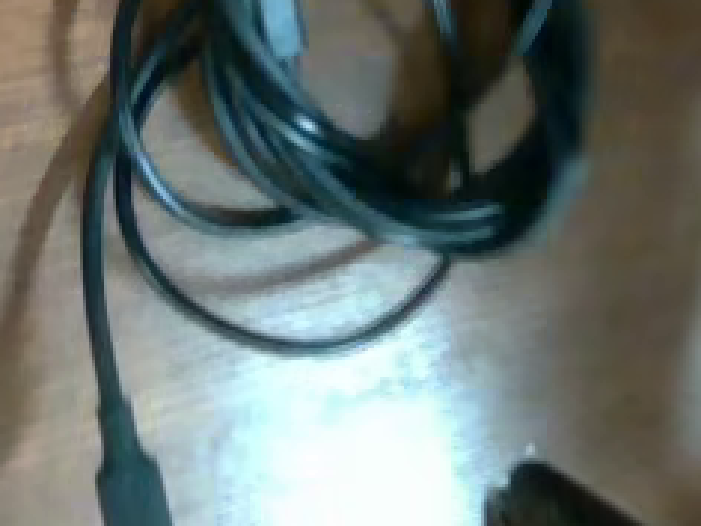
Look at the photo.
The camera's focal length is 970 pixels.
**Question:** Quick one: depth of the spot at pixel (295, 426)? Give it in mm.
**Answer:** 223

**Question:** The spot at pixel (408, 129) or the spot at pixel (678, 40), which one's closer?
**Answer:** spot at pixel (408, 129)

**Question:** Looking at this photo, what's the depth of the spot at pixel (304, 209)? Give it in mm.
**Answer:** 203

